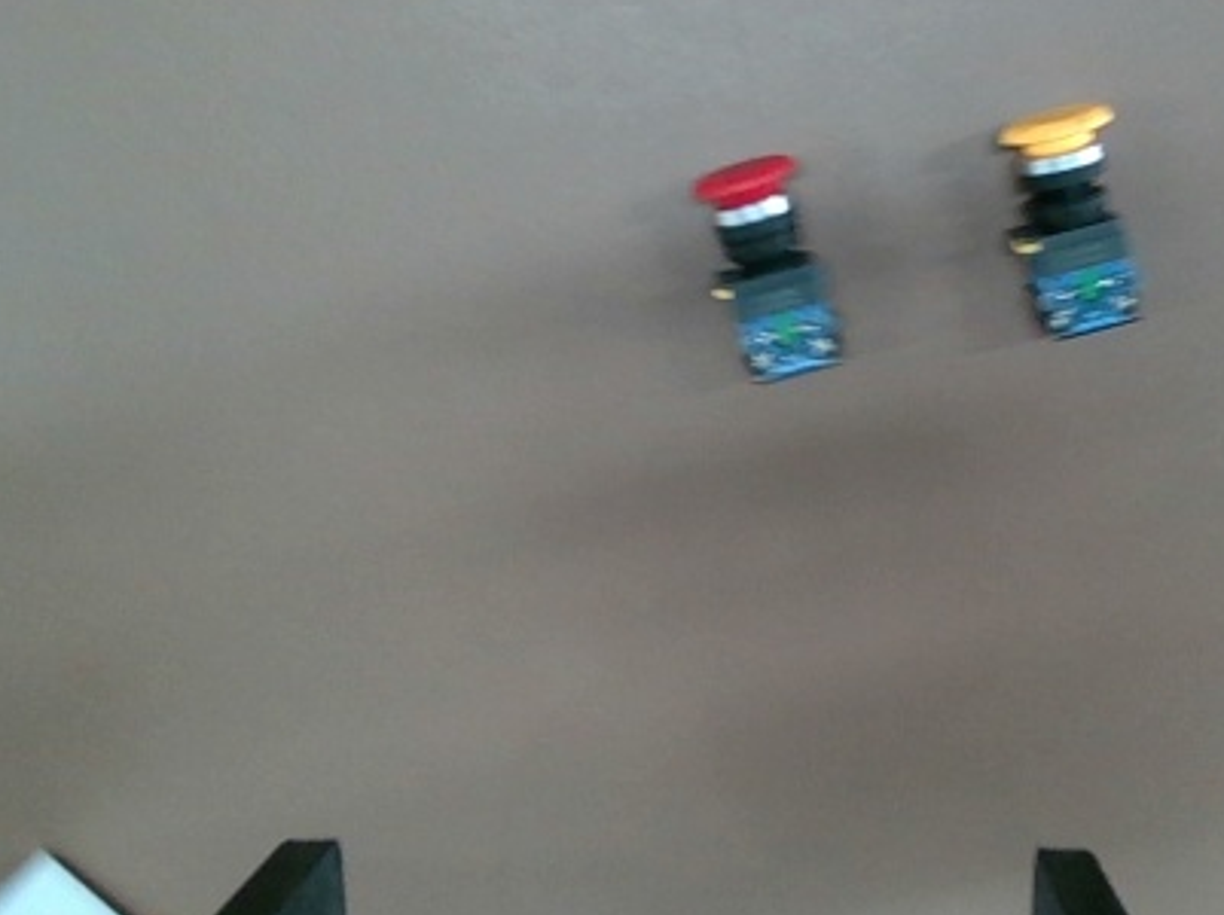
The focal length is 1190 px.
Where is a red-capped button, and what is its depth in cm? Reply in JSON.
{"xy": [746, 184], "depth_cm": 41.8}
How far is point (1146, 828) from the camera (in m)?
0.53
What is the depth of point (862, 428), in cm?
47.6
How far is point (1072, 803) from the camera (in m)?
0.53
